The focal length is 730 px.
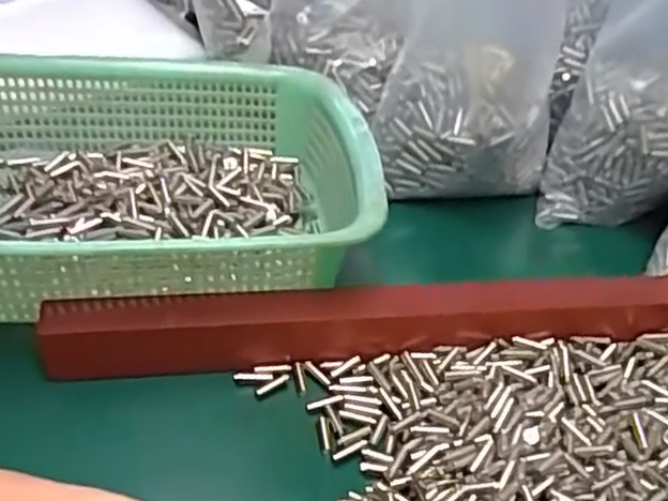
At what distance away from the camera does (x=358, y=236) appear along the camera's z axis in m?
0.40

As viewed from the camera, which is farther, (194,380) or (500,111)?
(500,111)

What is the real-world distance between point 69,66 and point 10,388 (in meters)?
0.24

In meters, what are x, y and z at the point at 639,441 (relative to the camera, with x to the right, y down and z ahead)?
(0.163, 0.102, 0.371)

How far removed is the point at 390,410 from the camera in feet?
1.31

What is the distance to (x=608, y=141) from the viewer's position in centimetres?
52.0

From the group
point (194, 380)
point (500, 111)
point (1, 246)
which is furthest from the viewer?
point (500, 111)

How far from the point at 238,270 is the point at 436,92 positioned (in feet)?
0.62

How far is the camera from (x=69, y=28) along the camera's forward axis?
27.98 inches

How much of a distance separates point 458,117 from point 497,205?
0.09m

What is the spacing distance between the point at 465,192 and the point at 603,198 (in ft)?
0.34

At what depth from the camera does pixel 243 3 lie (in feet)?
2.17

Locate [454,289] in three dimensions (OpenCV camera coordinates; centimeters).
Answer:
(7.2, 2.4, 42.8)

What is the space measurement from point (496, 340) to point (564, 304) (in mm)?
46

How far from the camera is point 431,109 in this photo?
0.52 m

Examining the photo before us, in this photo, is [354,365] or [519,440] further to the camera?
[354,365]

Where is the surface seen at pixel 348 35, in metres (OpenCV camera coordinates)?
(0.013, -0.165, 0.587)

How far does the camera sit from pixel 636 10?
0.51 m

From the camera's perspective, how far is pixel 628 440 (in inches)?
14.70

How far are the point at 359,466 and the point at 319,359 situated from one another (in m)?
0.07

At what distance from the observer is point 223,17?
672mm

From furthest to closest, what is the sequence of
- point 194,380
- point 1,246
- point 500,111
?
point 500,111 > point 194,380 > point 1,246
